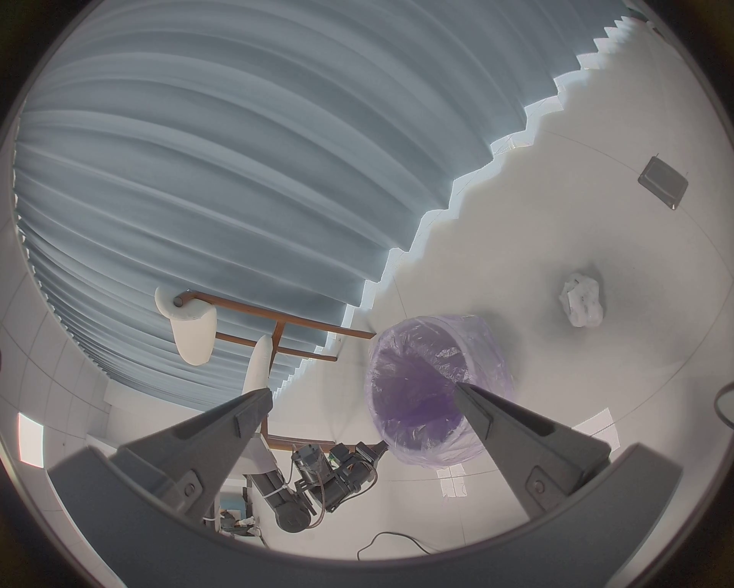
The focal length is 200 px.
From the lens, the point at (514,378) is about 0.353 metres away.
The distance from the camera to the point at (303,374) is 1.381 metres.
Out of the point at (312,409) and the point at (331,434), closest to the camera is the point at (331,434).
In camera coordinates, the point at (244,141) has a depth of 0.415 metres.
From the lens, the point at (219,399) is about 1.733 metres away.
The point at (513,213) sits 0.459 metres from the camera.
